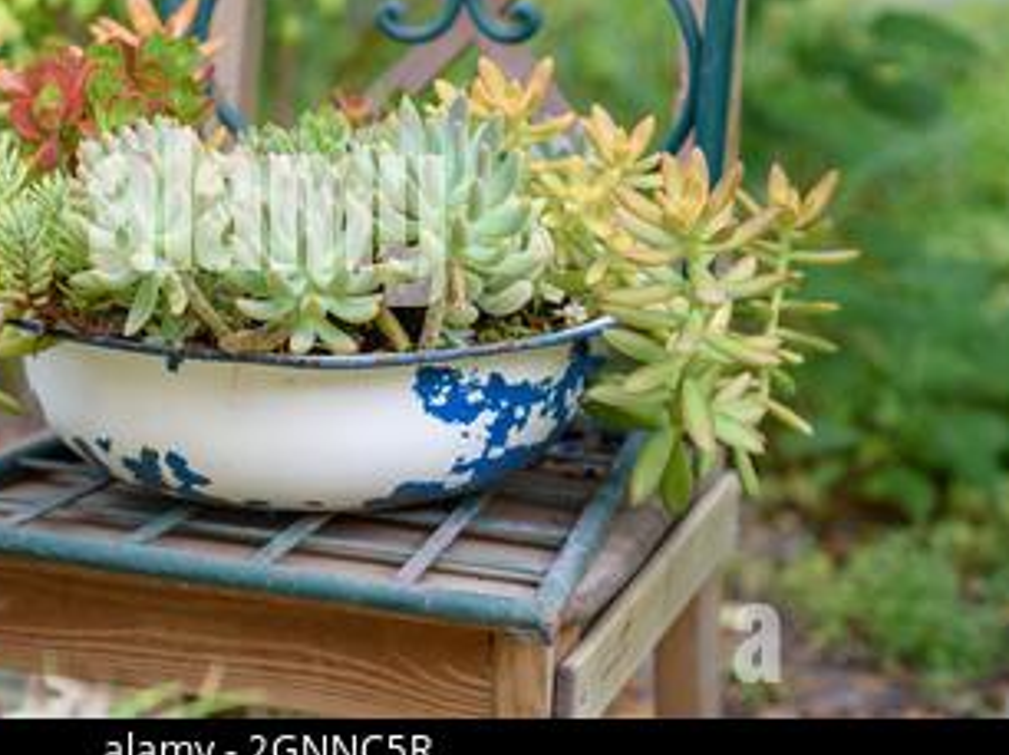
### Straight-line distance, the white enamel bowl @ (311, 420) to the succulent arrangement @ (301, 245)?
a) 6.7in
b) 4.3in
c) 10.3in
b

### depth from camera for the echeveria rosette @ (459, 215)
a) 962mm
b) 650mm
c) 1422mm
c

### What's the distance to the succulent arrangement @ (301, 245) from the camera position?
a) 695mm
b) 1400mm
b

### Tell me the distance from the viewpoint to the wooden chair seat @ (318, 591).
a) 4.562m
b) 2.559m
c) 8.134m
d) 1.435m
d

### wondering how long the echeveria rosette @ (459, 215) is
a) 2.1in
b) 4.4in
b

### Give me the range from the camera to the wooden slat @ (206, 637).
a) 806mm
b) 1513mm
b

